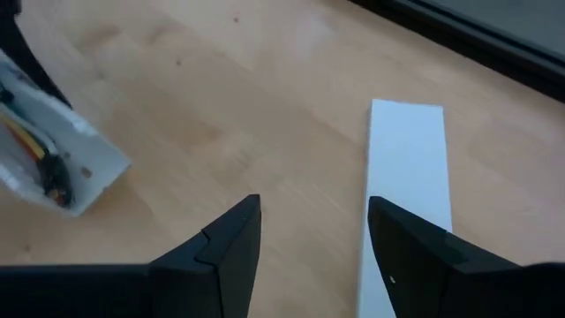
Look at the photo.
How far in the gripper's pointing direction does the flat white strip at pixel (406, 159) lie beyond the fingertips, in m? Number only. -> 0.076
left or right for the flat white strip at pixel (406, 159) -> right
